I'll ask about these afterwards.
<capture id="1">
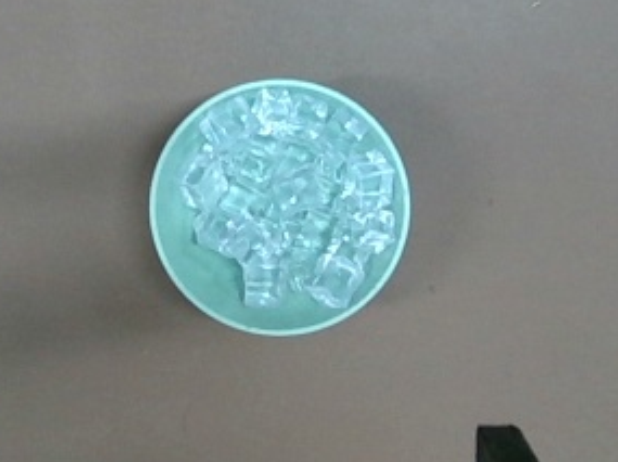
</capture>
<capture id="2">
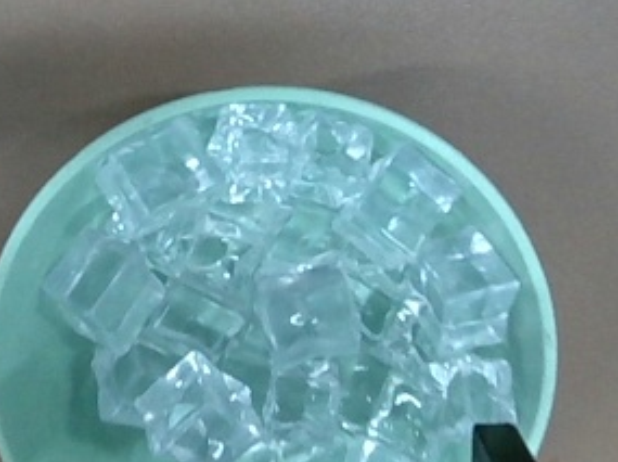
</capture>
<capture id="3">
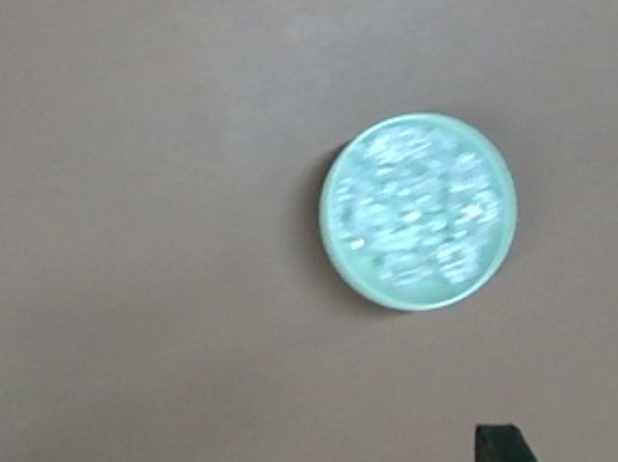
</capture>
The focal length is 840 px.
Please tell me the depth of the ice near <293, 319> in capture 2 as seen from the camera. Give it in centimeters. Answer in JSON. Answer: {"answer_cm": 21.3}
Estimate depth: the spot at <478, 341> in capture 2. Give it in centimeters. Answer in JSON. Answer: {"answer_cm": 20.4}
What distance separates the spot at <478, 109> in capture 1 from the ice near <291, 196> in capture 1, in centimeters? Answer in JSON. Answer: {"answer_cm": 11.8}
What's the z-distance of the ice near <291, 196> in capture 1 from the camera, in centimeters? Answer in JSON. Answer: {"answer_cm": 44.7}
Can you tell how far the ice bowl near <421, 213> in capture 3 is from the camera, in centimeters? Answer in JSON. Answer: {"answer_cm": 60.1}
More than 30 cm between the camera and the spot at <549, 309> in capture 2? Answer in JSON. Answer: {"answer": false}
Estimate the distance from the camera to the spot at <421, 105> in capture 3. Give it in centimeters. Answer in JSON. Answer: {"answer_cm": 62.8}
